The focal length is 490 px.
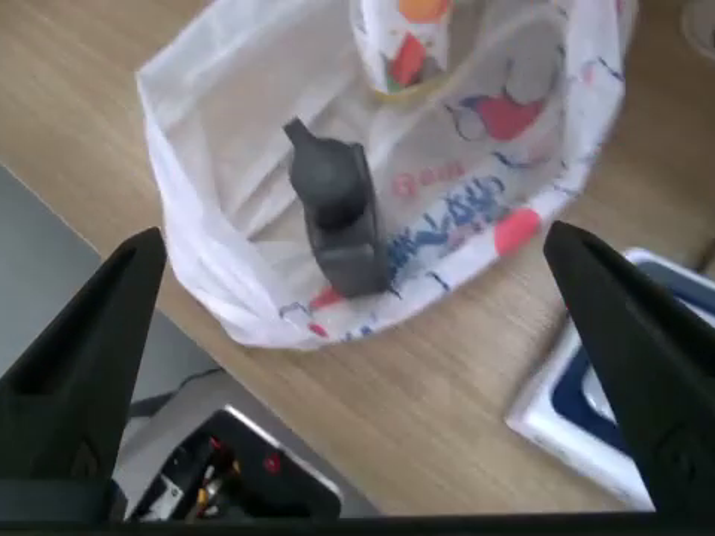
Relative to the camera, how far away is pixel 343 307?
0.283 m

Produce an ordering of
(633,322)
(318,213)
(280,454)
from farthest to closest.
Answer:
(280,454) → (318,213) → (633,322)

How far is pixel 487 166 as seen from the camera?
0.332 metres

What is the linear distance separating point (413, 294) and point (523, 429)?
0.312 ft

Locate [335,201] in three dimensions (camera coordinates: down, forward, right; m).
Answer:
(-0.029, 0.217, -0.010)

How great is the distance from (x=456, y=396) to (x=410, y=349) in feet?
0.132

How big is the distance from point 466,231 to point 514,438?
12.7 centimetres

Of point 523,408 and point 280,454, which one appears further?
point 280,454

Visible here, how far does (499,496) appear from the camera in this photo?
290mm

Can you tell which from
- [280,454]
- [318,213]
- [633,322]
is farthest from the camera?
[280,454]

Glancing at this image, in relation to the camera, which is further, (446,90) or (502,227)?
(446,90)

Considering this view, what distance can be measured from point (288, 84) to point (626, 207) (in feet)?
0.798

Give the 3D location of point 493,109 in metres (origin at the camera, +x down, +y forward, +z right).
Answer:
(-0.110, 0.345, 0.093)

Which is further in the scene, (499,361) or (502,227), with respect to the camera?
(499,361)

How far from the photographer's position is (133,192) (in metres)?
0.378

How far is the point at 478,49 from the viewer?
359mm

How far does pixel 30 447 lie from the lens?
0.204ft

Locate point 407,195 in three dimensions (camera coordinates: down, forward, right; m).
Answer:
(-0.049, 0.337, 0.033)

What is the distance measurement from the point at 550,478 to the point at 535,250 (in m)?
0.137

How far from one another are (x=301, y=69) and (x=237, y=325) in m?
0.191

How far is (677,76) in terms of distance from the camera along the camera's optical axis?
1.140 ft

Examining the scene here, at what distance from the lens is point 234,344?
0.332 meters

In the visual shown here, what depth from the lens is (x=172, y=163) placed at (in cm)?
27.7
